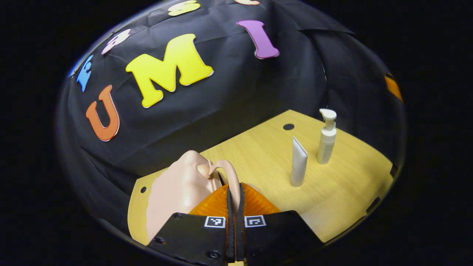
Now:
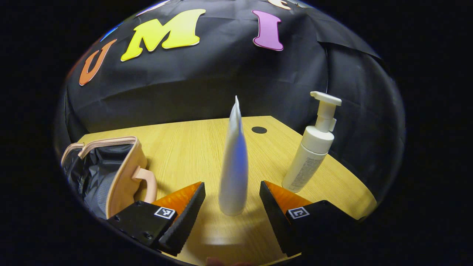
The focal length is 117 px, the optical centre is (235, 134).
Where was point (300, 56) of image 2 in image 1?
[293, 52]
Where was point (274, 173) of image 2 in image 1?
[310, 156]
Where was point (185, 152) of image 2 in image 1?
[254, 159]
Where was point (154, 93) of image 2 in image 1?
[198, 125]
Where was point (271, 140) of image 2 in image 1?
[300, 133]
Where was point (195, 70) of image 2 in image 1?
[224, 96]
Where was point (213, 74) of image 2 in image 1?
[239, 95]
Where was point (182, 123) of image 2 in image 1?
[231, 139]
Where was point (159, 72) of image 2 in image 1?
[194, 107]
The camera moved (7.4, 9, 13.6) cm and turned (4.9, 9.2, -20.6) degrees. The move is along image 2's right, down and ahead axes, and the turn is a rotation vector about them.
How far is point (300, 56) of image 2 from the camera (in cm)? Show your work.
In image 1: (293, 52)
Lens distortion: too large to triangulate
Estimated depth ≈ 37.5 cm
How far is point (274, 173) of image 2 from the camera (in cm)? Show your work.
In image 1: (310, 156)
Lens distortion: too large to triangulate
Estimated depth ≈ 20.4 cm
